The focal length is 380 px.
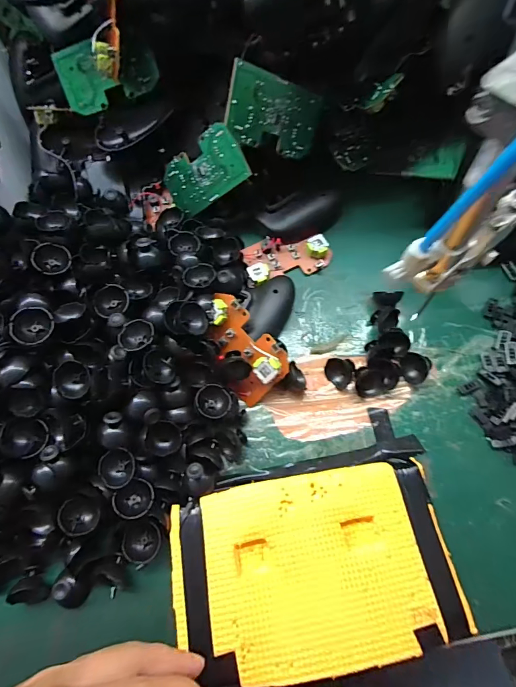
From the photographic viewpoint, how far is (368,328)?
35.0cm

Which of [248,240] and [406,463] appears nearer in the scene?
[406,463]

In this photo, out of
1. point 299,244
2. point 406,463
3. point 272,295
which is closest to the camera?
point 406,463

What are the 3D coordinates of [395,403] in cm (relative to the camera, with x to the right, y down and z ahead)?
(11.7, 5.1, 32.5)

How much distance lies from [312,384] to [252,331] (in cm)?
7.0

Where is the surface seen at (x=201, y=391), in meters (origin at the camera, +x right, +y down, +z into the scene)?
(-0.045, 0.038, 0.303)

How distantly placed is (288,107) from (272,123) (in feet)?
0.068

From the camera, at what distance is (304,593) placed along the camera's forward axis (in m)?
0.264

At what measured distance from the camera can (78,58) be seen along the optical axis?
1.120ft

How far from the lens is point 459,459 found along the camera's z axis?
30.5cm

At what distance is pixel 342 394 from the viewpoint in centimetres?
33.2

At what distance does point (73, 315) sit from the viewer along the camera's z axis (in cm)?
28.9

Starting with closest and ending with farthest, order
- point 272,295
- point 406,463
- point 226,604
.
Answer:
point 226,604
point 406,463
point 272,295

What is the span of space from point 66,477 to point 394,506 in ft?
0.782

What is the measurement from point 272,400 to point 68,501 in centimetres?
17.3

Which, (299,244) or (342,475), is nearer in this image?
(342,475)

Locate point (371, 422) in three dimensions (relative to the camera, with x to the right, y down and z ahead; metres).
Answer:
(0.095, 0.066, 0.320)

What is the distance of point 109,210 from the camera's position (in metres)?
0.374

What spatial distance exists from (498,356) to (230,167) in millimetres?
290

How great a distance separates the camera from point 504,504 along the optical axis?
29.3cm

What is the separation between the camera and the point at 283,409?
0.328 meters

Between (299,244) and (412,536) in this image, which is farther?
(299,244)

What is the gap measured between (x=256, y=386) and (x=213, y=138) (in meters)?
0.227
